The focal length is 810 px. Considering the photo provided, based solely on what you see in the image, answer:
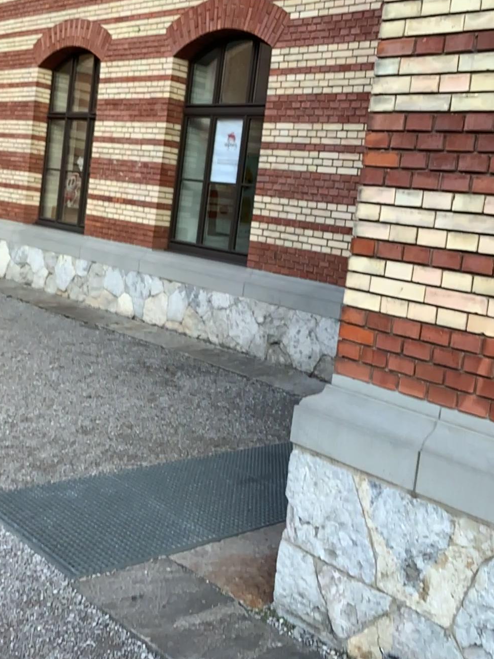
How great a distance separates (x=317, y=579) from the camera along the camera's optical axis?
128 inches

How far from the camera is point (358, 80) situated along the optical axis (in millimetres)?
3205

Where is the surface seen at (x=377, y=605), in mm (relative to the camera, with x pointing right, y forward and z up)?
(482, 3051, -1014)

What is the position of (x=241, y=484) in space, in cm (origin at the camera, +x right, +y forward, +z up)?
(-3, 480, -91)

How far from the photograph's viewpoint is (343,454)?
3143 millimetres

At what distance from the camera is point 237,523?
422 cm

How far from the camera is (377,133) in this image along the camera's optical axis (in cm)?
312

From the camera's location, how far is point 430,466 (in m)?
2.88

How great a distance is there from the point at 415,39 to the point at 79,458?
123 inches

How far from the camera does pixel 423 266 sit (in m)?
2.98

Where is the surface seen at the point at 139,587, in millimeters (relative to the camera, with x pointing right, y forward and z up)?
(-446, 3446, -1067)

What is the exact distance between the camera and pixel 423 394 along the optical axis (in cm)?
300

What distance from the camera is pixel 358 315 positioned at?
126 inches
